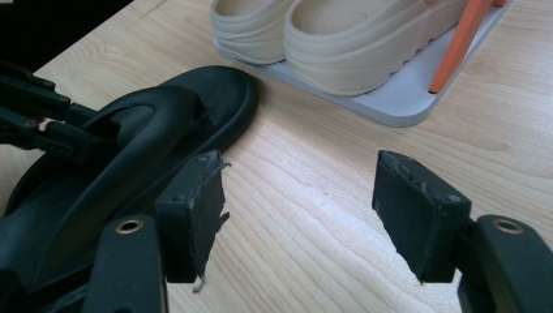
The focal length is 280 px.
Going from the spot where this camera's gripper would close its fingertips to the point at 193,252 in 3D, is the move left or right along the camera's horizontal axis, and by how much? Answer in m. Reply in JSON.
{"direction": "left", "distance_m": 0.029}

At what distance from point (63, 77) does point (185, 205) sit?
0.446 meters

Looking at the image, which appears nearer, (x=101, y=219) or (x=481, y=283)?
(x=481, y=283)

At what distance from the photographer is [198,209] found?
74mm

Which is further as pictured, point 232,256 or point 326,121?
point 326,121

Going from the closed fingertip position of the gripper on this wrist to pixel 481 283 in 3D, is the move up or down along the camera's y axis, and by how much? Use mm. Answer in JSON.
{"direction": "down", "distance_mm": 22}

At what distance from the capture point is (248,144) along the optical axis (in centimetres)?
23.9

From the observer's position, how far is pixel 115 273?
2.13 inches

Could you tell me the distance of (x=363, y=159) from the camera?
20.2 cm

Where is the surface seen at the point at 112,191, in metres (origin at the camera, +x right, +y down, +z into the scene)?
(-0.107, 0.023, 0.185)

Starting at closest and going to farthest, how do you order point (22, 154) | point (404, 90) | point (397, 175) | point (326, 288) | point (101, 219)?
point (397, 175) < point (326, 288) < point (101, 219) < point (404, 90) < point (22, 154)

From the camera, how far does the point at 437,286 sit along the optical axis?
0.150 metres

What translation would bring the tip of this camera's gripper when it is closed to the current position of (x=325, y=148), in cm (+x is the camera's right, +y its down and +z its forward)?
(2.9, -1.3, 10.4)

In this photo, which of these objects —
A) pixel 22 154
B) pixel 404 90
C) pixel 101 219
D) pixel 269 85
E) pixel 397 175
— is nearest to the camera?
pixel 397 175

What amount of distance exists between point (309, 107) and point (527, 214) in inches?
6.23

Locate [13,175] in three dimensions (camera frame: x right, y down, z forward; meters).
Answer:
(-0.284, 0.021, 0.305)

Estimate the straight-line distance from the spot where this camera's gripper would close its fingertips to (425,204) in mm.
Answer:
50

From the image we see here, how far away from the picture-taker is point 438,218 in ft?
0.225

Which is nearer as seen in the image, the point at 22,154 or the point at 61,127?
the point at 61,127

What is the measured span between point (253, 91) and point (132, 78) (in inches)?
7.40

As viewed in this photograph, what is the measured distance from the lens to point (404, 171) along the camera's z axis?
0.084 m

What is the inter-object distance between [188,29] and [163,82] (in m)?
0.120

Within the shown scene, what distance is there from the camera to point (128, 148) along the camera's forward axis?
0.187 meters

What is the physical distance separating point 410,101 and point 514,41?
106 mm

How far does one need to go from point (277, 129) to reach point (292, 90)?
0.148ft

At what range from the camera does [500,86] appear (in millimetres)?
204

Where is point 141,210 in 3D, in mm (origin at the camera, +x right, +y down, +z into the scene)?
(-98, 40, 207)
